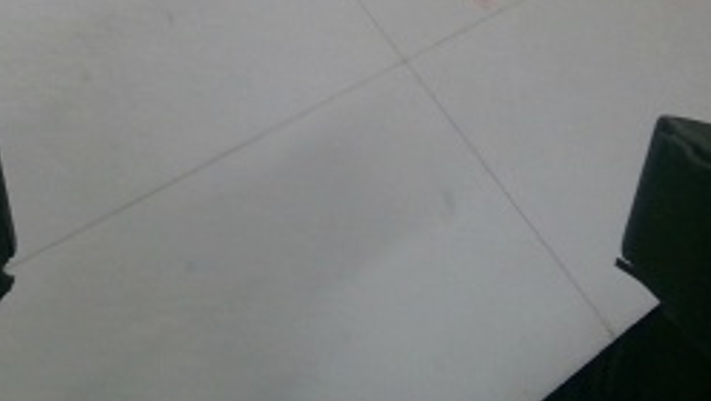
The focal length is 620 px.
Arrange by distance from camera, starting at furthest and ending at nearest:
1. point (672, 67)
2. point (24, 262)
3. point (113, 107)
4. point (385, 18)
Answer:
point (672, 67), point (385, 18), point (113, 107), point (24, 262)

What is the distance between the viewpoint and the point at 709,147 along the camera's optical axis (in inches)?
3.21

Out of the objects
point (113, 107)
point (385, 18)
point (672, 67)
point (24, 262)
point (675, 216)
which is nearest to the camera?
point (675, 216)

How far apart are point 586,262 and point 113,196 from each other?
14.5 centimetres

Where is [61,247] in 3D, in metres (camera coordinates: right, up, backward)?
(-0.080, -0.013, -0.160)

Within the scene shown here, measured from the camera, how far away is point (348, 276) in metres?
0.180

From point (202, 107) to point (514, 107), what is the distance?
0.105 meters

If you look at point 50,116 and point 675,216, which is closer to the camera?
point 675,216

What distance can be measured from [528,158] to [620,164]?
3.4 cm

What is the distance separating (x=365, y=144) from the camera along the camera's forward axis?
0.197m

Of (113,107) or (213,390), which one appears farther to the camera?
(113,107)

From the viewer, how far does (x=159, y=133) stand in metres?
0.180

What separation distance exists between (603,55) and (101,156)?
17.9 cm

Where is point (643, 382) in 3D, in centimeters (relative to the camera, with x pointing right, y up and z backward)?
(8.3, -5.3, -19.2)

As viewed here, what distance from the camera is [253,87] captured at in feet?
0.636

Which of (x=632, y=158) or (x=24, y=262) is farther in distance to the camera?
(x=632, y=158)

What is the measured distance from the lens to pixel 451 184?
200mm

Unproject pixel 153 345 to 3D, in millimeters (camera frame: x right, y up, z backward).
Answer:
(-53, -38, -158)

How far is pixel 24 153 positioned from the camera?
167mm

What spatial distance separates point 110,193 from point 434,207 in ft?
0.317

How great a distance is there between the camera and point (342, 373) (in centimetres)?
17.0

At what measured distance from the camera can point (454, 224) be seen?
0.196 meters

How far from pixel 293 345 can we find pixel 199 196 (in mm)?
50
